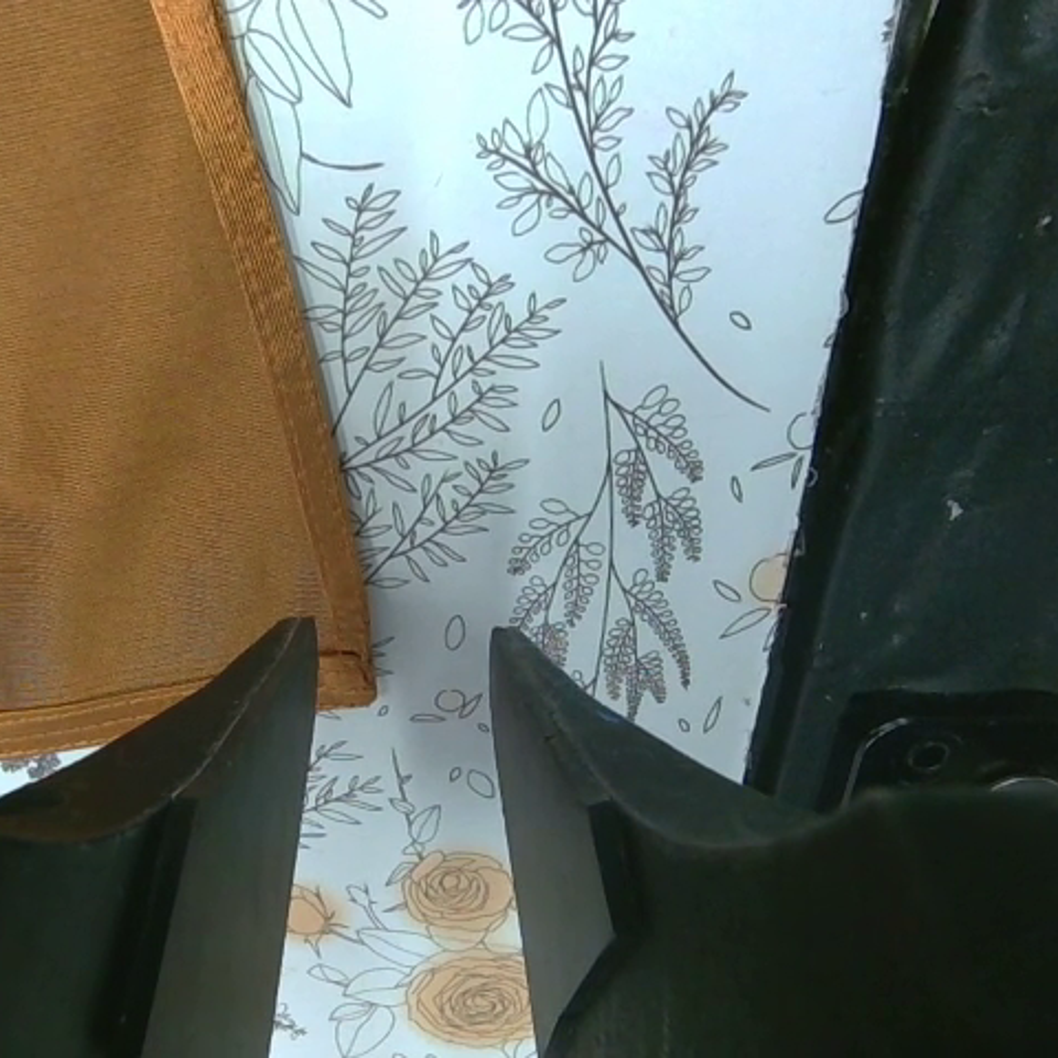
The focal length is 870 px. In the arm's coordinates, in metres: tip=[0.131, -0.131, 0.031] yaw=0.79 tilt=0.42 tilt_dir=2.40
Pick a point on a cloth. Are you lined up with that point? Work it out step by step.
Cloth: at (31, 483)
Going straight down, the gripper lands at: (402, 592)
Error right in the image: about -0.066 m
Error up in the image: about 0.023 m
Image right, in the arm's axes = (cos(yaw), sin(yaw)) = (cos(0.79), sin(0.79)) = (0.704, 0.710)
Image up, in the arm's axes = (-sin(yaw), cos(yaw)) = (-0.710, 0.704)
Move = error right * image right + error up * image up = -0.066 * (0.704, 0.710) + 0.023 * (-0.710, 0.704) = (-0.063, -0.031) m
Goal = tip + move = (0.131, -0.131) + (-0.063, -0.031) = (0.068, -0.162) m
Length of the move = sqrt((-0.063)^2 + (-0.031)^2) = 0.070 m
Lined up (within 0.02 m)? 0.070 >= 0.02, so no
